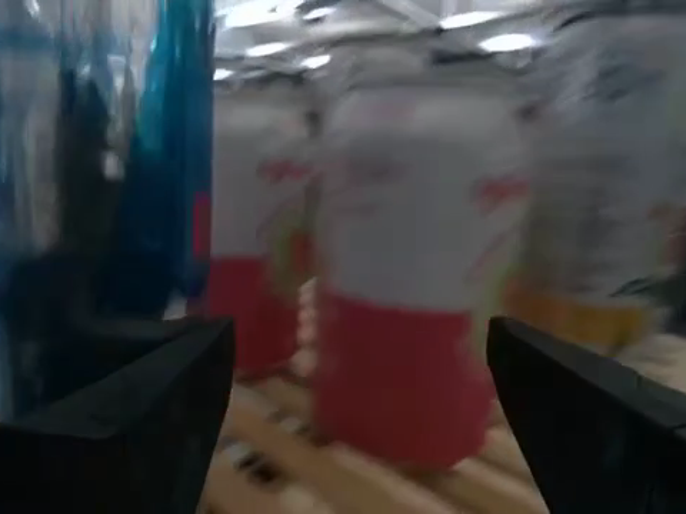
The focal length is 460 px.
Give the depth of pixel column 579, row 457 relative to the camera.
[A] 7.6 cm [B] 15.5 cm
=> A
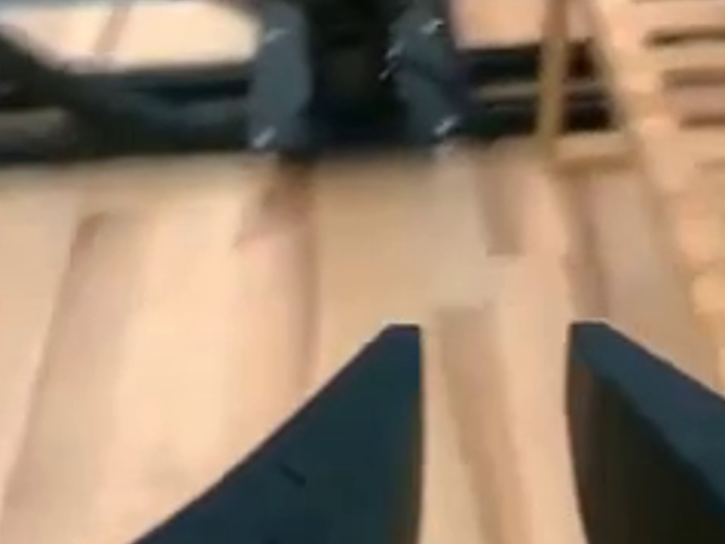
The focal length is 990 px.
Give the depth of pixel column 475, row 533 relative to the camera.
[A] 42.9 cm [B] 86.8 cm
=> A
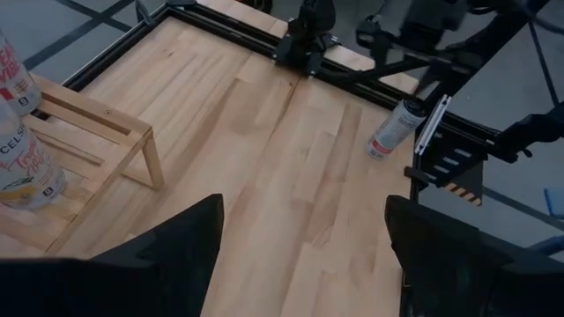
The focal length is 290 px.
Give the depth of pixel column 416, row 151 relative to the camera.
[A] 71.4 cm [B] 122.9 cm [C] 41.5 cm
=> A
